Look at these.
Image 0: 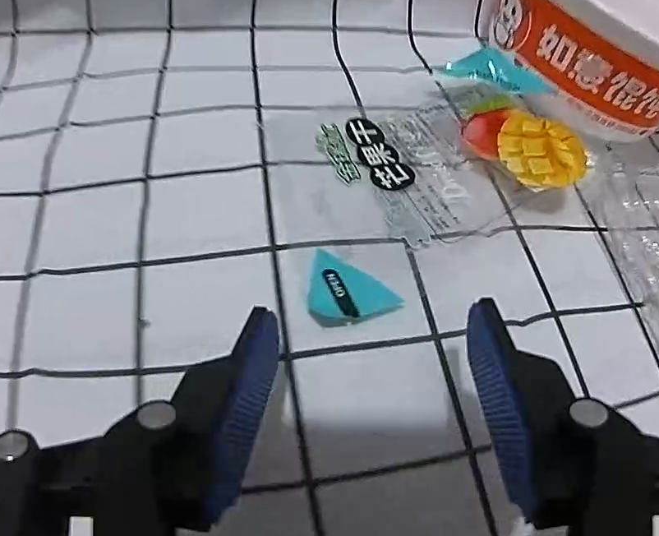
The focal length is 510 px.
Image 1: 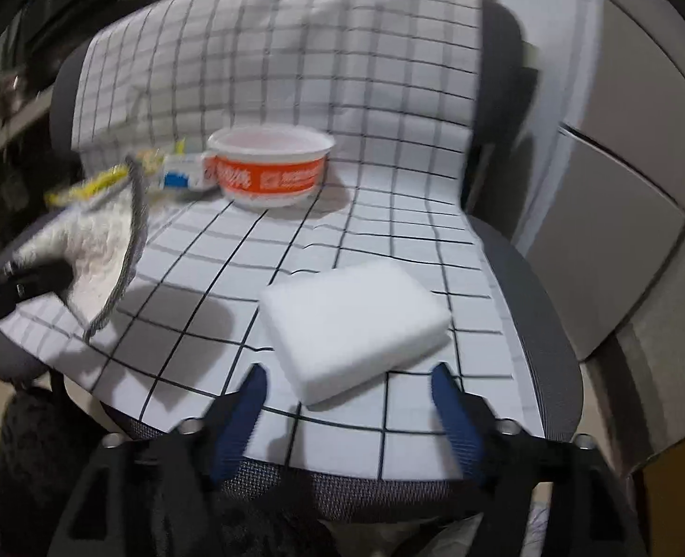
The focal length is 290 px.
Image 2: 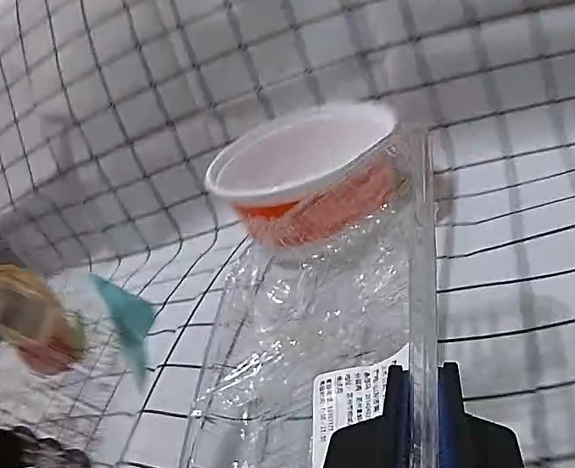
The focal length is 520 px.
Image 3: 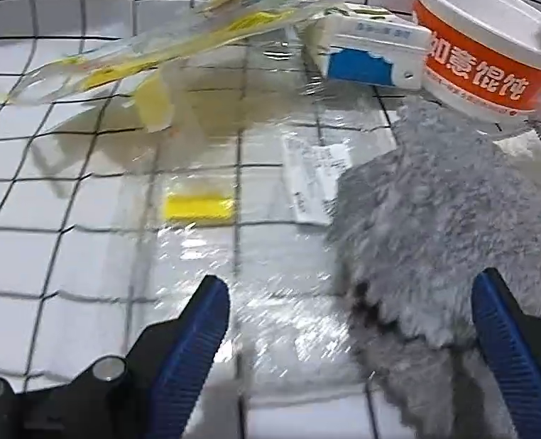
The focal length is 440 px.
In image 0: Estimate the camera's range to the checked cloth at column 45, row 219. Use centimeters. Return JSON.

{"answer_cm": 17.4}

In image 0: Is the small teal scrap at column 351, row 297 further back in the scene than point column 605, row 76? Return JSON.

{"answer": false}

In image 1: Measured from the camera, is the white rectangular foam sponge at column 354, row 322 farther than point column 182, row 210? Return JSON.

{"answer": false}

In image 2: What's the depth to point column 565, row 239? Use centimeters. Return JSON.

{"answer_cm": 27.9}

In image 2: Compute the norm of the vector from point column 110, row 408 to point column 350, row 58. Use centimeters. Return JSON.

{"answer_cm": 31.9}

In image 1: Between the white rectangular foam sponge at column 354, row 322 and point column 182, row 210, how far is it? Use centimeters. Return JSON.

{"answer_cm": 26.2}

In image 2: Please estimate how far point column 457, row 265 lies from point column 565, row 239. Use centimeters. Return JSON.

{"answer_cm": 6.9}

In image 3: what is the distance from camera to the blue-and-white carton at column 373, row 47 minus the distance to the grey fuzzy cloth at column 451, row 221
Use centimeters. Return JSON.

{"answer_cm": 10.0}

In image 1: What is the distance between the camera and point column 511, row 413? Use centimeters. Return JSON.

{"answer_cm": 14.1}

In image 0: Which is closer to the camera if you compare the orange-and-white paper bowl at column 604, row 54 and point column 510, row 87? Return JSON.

{"answer": "orange-and-white paper bowl at column 604, row 54"}

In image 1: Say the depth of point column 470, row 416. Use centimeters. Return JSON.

{"answer_cm": 7.6}

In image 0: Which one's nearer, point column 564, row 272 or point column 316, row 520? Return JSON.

{"answer": "point column 316, row 520"}

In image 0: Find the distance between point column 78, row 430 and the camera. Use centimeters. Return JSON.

{"answer_cm": 13.5}

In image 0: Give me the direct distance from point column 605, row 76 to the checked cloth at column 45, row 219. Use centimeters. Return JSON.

{"answer_cm": 24.3}

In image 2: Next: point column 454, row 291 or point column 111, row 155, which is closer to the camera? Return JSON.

{"answer": "point column 454, row 291"}

